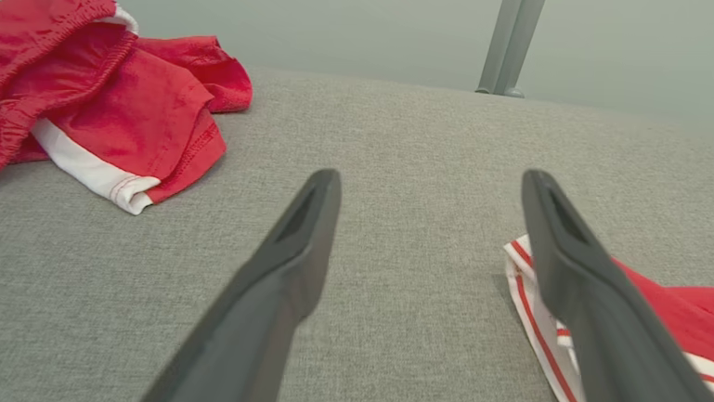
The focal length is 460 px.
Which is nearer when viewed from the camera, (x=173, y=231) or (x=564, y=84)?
(x=173, y=231)

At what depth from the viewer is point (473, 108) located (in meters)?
0.399

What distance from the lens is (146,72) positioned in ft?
0.975

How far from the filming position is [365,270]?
24.8cm

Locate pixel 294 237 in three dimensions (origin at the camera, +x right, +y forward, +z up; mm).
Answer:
(-12, 90, -7)

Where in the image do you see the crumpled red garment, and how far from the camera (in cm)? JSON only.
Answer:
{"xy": [47, 82], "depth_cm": 29.0}

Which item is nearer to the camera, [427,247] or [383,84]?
[427,247]

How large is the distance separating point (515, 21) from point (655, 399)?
593mm

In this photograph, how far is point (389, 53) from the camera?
1.988 ft

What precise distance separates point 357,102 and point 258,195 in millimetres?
142

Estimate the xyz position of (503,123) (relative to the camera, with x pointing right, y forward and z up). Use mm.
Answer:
(128, 382, 68)

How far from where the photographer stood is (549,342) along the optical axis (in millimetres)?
215

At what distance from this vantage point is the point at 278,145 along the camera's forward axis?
0.322 meters

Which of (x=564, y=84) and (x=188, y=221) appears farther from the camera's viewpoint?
(x=564, y=84)

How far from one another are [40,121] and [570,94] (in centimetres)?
61.1

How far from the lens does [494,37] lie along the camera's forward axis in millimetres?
581

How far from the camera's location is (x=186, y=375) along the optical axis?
67 mm

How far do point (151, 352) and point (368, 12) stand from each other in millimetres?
490
